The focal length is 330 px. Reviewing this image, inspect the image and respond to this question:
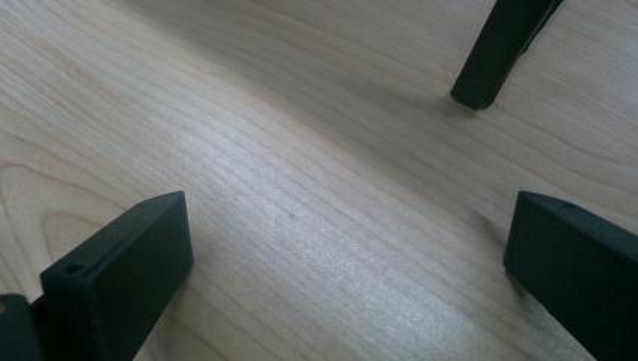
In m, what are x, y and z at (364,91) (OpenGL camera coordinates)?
(0.024, 0.046, -0.169)

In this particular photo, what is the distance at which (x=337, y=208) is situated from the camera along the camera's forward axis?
0.14m

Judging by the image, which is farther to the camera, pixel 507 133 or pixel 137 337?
pixel 507 133

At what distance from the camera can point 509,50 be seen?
0.13 m

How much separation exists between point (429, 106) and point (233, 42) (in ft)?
0.37

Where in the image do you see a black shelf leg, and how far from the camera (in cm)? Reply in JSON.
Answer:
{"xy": [497, 51], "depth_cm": 13.6}

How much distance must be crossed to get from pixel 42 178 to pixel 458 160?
186mm

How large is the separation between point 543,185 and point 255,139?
133 mm

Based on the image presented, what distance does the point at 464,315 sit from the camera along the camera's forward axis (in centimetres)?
12.0

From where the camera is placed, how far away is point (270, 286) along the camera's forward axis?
0.403 ft

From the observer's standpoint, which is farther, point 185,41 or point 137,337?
point 185,41

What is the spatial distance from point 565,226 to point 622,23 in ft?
0.68

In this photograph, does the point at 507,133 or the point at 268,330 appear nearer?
the point at 268,330

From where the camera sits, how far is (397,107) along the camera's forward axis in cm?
16.5

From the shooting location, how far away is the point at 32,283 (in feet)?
0.39

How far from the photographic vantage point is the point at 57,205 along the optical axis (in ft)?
0.45

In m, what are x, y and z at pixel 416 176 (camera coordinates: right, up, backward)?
(0.044, 0.002, -0.146)

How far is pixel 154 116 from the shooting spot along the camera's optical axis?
0.521 ft
